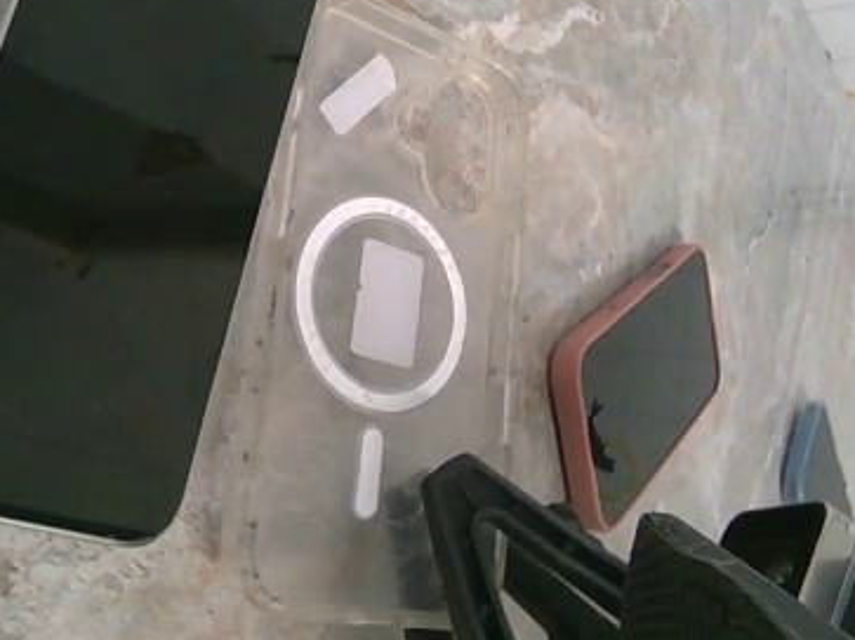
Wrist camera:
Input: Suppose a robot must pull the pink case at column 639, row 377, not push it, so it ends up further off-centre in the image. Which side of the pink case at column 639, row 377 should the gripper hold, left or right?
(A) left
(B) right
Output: B
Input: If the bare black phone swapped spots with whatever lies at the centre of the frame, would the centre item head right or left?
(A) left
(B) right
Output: A
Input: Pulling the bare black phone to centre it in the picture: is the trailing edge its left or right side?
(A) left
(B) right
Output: A
